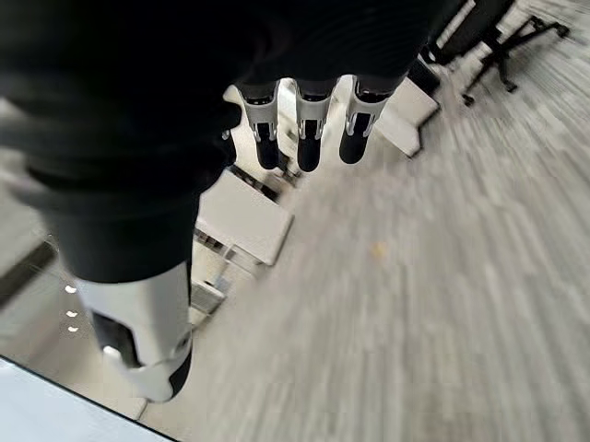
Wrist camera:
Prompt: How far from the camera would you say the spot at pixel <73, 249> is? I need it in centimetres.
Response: Maybe 6.3 cm.

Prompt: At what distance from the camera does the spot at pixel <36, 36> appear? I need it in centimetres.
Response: Approximately 3.9 cm.

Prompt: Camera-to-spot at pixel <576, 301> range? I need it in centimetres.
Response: Its depth is about 85.2 cm.

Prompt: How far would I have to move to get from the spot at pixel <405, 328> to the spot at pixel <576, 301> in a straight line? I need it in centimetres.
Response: Around 64.5 cm, point to point.

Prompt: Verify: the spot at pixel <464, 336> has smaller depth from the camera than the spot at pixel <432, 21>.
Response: no

